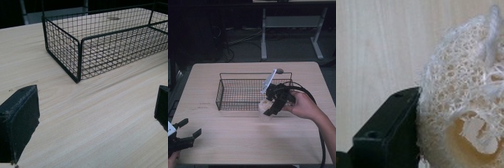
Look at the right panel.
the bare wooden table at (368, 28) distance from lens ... 27 centimeters
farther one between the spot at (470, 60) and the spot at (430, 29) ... the spot at (430, 29)
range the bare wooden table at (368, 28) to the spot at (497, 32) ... 22 centimeters
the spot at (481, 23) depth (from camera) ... 7 centimeters
